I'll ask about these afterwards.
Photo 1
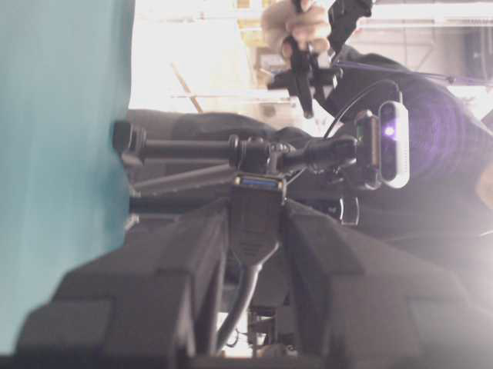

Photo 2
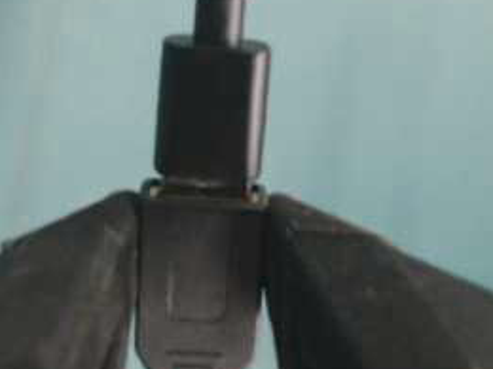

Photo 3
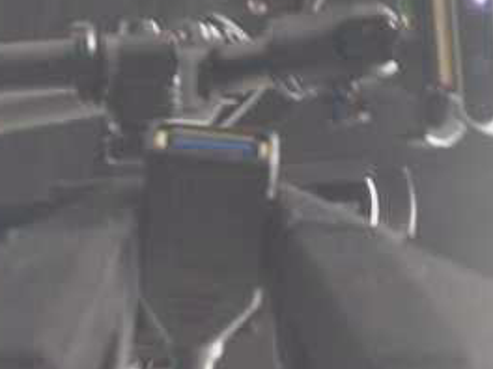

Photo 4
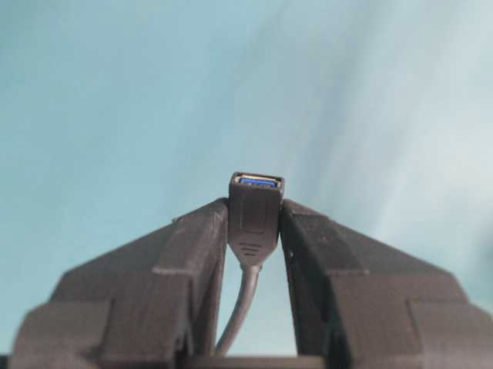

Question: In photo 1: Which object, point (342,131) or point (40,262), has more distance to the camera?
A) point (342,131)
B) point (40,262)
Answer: A

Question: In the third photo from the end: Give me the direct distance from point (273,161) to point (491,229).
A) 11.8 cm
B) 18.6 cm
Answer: A

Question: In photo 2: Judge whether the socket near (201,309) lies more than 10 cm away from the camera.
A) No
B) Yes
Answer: B

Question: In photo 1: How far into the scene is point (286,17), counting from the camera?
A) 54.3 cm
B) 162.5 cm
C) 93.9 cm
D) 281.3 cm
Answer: A

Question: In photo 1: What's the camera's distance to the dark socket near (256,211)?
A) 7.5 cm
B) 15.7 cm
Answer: B

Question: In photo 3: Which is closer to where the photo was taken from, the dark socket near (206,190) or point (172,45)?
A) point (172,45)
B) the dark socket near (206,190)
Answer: B

